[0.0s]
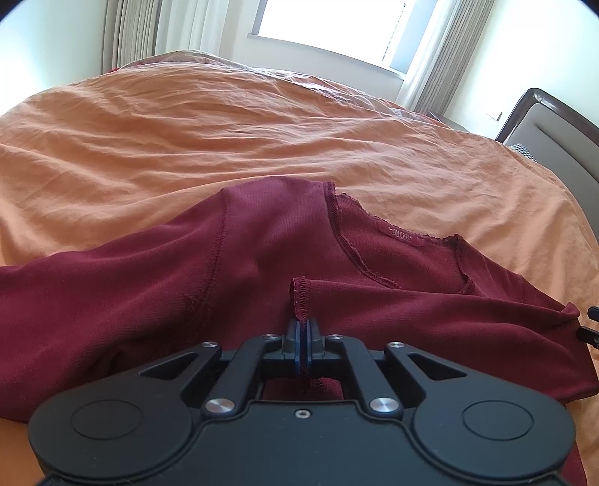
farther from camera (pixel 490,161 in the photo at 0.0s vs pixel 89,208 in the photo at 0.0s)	pixel 490,161 in the photo at 0.0s
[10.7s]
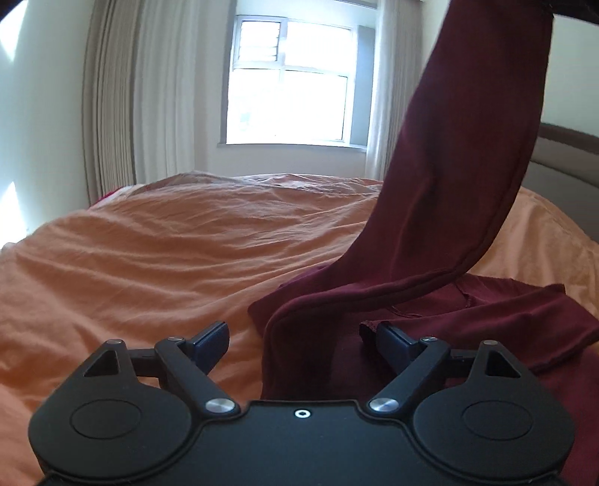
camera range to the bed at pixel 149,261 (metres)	0.362
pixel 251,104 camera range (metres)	2.778
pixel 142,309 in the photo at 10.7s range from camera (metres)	0.282
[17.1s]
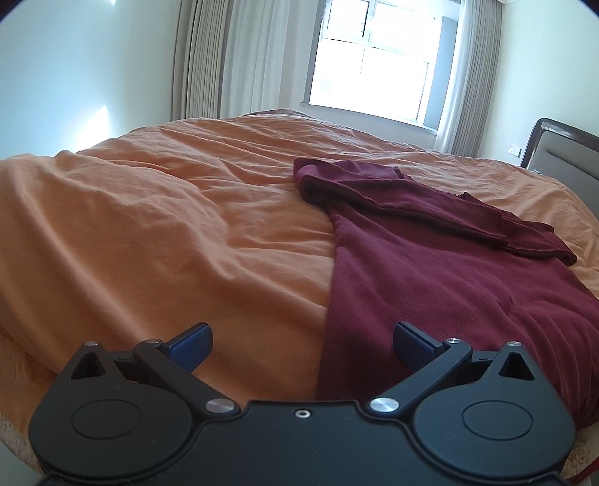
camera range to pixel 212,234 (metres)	0.260
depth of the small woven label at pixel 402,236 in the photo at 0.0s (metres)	0.274
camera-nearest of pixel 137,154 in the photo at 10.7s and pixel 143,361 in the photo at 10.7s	pixel 143,361 in the photo at 10.7s
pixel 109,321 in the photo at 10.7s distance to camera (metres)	0.251
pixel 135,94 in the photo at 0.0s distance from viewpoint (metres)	0.308
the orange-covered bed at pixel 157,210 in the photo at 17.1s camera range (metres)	0.223
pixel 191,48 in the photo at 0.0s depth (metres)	1.701
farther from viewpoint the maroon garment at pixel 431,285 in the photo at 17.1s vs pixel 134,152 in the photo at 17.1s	pixel 134,152 in the photo at 17.1s
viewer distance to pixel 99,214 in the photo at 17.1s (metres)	0.201
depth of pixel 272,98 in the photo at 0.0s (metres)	0.416
